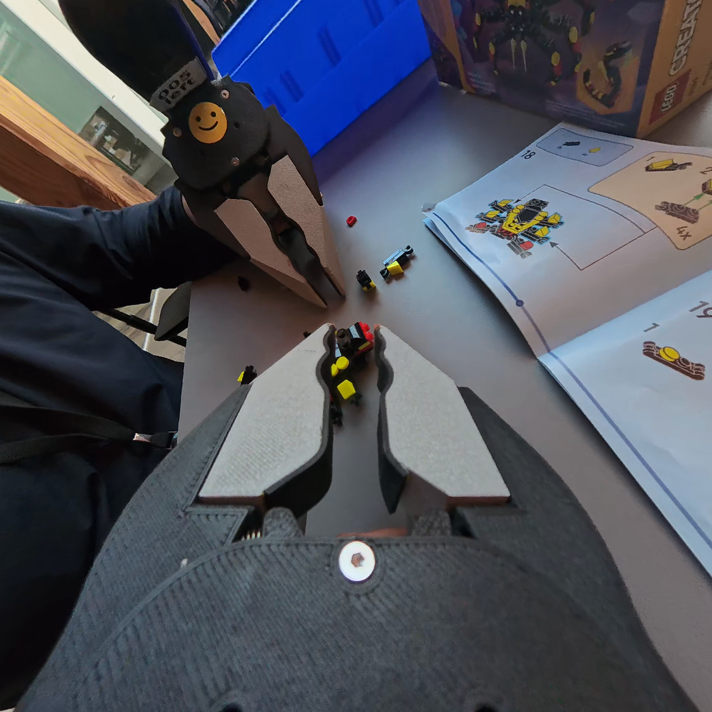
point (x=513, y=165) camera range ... 194 mm.
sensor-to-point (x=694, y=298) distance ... 118 mm.
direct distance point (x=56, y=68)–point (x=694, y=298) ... 5320 mm.
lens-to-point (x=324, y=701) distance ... 37 mm.
